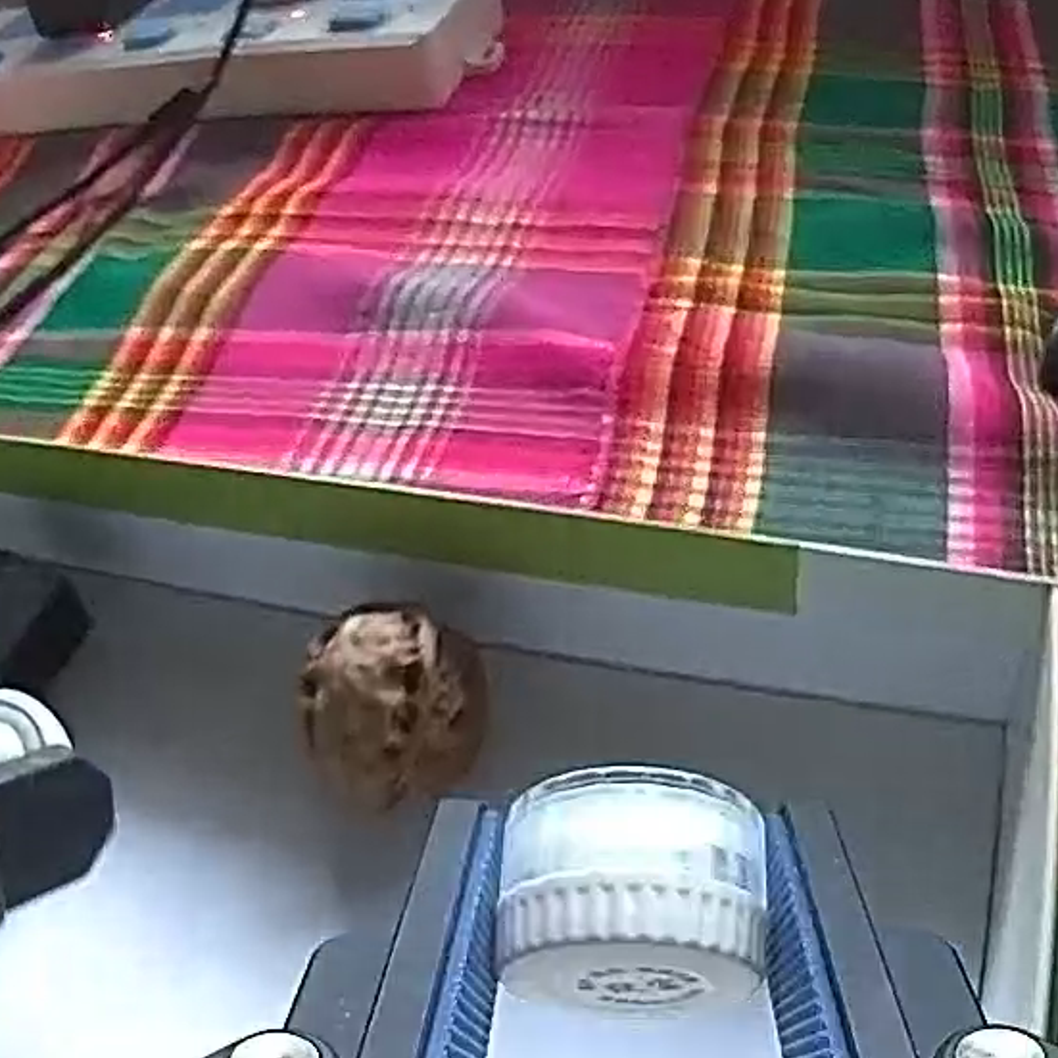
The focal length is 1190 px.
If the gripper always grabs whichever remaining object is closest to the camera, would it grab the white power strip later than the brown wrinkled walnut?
yes
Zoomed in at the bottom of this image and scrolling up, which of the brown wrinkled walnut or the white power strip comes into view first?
the brown wrinkled walnut
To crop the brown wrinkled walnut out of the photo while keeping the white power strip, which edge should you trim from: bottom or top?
bottom
